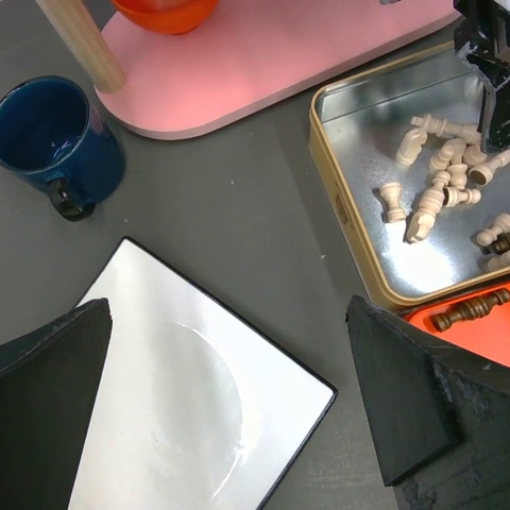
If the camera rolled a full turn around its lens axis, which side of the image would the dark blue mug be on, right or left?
Left.
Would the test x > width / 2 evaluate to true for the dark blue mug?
No.
